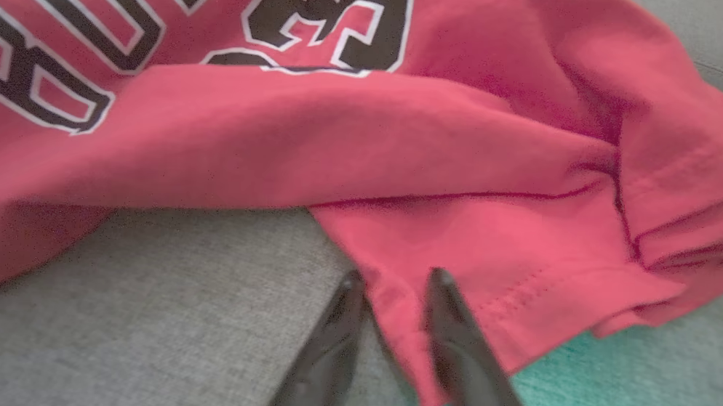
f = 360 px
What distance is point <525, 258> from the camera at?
93 mm
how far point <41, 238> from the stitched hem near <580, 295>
139 mm
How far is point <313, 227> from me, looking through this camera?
111 mm
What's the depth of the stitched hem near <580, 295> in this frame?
83 mm
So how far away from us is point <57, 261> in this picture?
103 mm
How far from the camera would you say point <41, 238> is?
97 mm
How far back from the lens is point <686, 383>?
84 mm
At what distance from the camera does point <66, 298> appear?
96 mm
